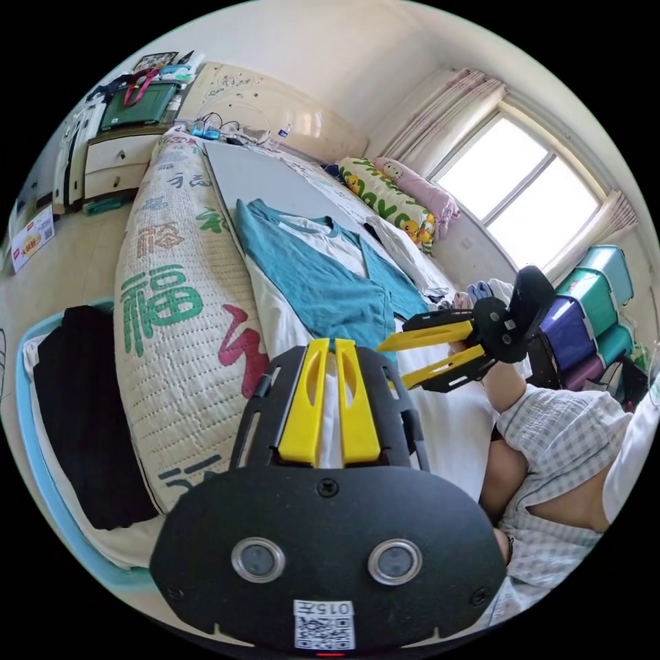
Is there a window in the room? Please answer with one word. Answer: Yes
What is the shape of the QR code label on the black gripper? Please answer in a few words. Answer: Roughly rectangular
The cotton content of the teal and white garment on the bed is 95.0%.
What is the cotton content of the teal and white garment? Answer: The cotton content of the teal and white garment is 95.0%.
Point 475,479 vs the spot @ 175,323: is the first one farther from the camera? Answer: yes
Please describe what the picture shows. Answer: The picture shows a fisheye view of a bedroom in which grippers with yellow fingers are positioned near a teal and white garment laid out on a bed, with a person in checked clothing at the right.
